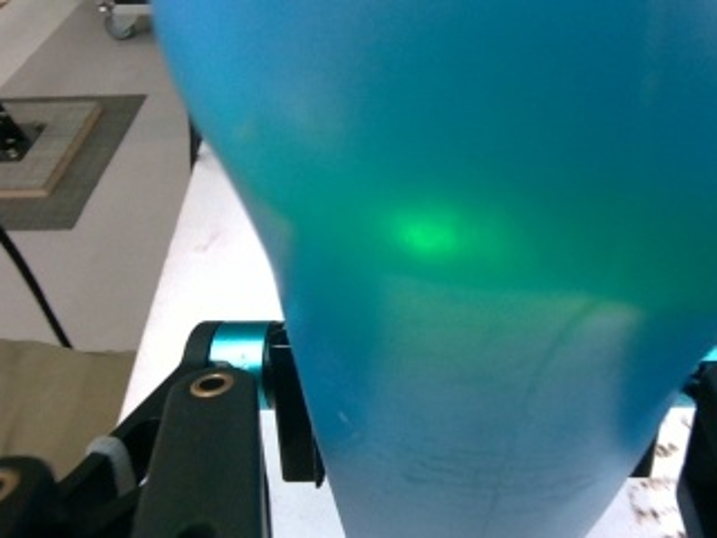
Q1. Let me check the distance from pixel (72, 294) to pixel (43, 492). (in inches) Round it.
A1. around 49 inches

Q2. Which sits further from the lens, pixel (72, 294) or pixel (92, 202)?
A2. pixel (92, 202)

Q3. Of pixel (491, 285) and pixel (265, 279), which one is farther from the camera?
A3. pixel (265, 279)

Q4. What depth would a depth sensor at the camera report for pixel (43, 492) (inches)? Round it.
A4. around 2 inches

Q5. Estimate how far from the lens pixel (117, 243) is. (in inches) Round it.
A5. around 49 inches

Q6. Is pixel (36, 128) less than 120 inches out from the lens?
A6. yes

